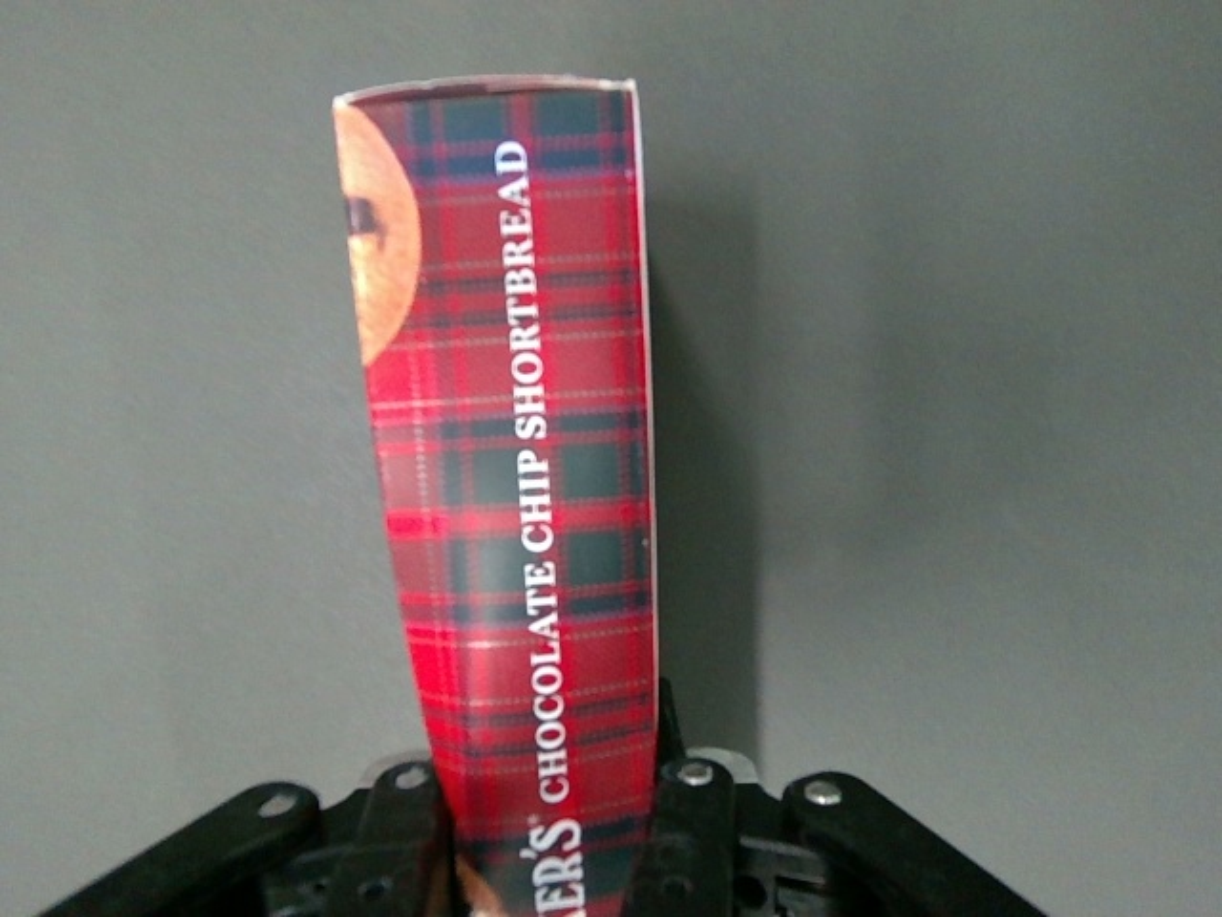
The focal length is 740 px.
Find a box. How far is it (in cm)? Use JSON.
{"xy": [489, 186], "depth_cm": 9.8}
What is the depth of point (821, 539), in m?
0.188
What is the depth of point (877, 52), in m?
0.168
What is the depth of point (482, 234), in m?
0.100
